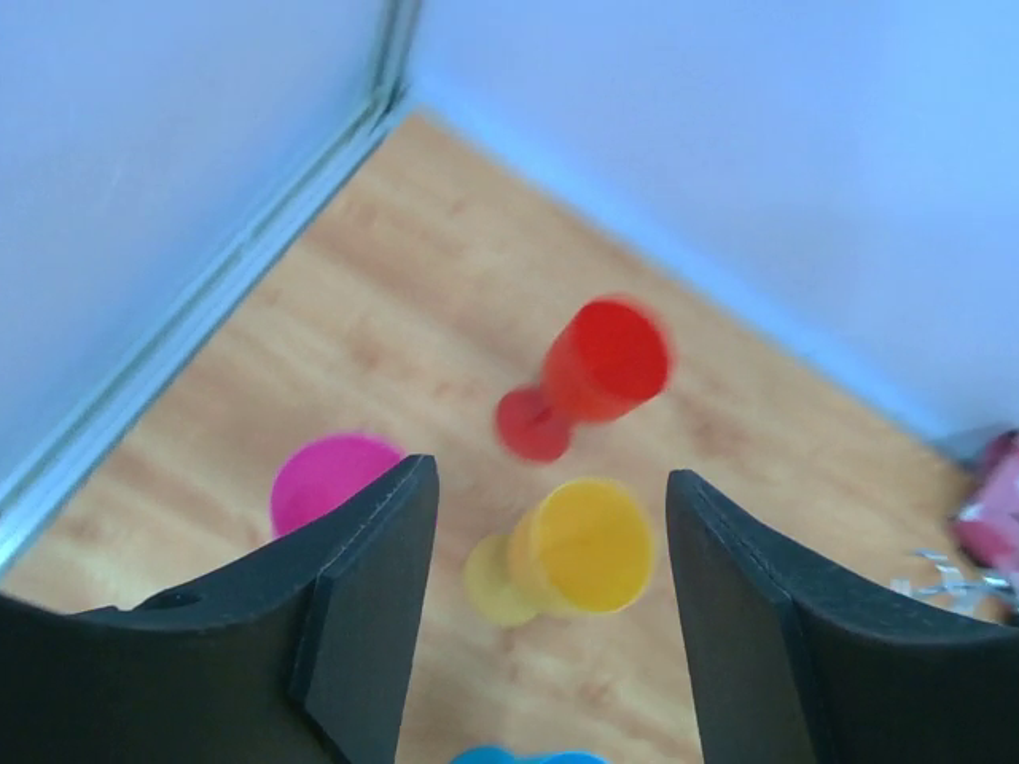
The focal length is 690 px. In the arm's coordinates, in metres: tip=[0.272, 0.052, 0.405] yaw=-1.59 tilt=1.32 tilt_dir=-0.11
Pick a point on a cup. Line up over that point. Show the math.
Cup: pixel (566, 569)
Where the gripper would land: (349, 627)
Error right in the picture ≈ 0.113 m
Error up in the picture ≈ 0.031 m
Picture right, in the arm's axes = (cos(yaw), sin(yaw)) = (cos(-1.59), sin(-1.59)) = (-0.019, -1.000)
Picture up, in the arm's axes = (-sin(yaw), cos(yaw)) = (1.000, -0.019)
Move = error right * picture right + error up * picture up = 0.113 * (-0.019, -1.000) + 0.031 * (1.000, -0.019) = (0.029, -0.114) m
New position = tip + move = (0.272, 0.052) + (0.029, -0.114) = (0.301, -0.062) m
Length of the move = sqrt(0.029^2 + (-0.114)^2) = 0.118 m
Lined up before moving (within 0.02 m)? 0.118 >= 0.02, so no
